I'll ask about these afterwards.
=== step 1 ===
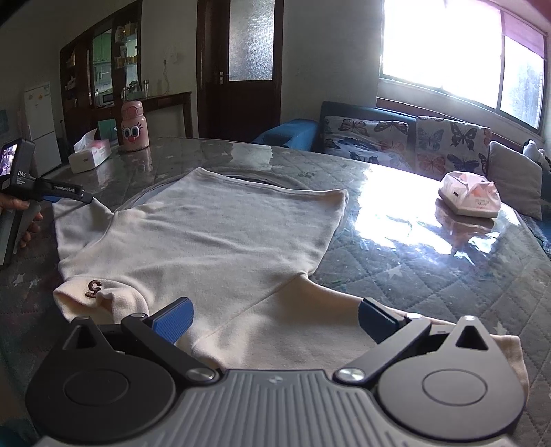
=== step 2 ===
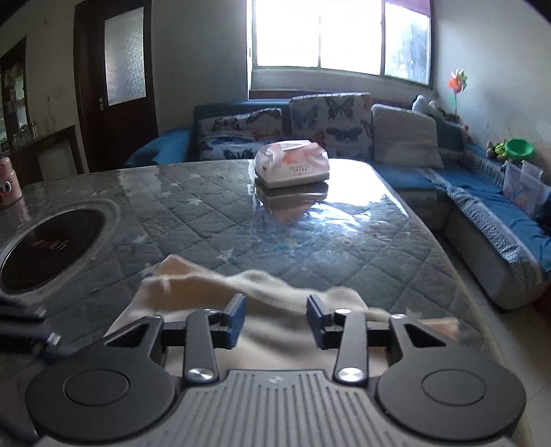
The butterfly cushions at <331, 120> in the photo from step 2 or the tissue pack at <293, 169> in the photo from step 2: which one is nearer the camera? tissue pack
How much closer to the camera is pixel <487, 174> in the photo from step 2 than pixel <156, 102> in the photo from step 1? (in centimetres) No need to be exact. 40
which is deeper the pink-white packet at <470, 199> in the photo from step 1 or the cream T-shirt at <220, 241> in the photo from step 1 pink-white packet
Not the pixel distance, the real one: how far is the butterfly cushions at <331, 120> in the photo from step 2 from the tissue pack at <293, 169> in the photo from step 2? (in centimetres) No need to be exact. 142
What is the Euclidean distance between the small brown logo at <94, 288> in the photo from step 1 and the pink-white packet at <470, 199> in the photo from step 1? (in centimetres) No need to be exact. 55
